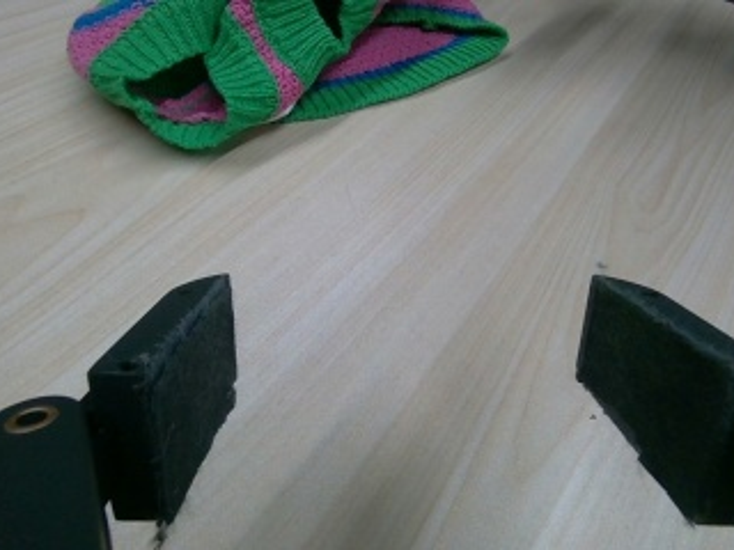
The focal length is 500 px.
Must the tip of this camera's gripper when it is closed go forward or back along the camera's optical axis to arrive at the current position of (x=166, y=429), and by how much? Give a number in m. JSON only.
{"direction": "back", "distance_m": 0.047}

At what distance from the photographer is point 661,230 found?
0.206m

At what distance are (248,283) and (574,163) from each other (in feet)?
0.507

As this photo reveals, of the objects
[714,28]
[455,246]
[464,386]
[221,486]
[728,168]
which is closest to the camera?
[221,486]

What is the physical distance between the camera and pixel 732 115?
26.4 cm

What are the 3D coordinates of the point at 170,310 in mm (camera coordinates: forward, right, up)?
(77, -31, -6)

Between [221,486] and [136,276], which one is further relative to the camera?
[136,276]

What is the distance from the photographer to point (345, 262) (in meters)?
0.177

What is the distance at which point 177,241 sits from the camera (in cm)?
17.4

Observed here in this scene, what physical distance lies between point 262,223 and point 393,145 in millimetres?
71

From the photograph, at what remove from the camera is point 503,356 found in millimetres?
162

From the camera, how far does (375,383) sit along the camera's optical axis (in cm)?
15.1

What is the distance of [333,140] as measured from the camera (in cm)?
21.5

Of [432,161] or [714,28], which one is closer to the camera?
[432,161]

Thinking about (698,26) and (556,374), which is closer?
(556,374)

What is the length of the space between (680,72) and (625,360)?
0.272 m

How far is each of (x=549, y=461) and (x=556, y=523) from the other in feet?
0.054

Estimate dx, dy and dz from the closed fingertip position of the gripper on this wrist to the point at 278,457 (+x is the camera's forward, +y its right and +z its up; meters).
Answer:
(0.022, -0.033, -0.042)

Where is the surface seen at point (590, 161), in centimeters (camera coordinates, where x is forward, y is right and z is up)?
(22.7, 10.2, 5.2)

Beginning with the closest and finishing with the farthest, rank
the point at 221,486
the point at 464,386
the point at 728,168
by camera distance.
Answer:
1. the point at 221,486
2. the point at 464,386
3. the point at 728,168

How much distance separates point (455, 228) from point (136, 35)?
0.144 meters

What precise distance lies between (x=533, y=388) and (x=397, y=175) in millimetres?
100

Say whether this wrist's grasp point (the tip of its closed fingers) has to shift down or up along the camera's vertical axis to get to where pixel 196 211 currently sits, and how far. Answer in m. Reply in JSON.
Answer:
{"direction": "up", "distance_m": 0.031}

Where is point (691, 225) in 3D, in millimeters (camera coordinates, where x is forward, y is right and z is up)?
(209, 137, 21)

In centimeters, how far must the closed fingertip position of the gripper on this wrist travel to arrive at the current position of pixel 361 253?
6.9

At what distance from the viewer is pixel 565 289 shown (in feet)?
0.595

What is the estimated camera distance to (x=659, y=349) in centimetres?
7.9
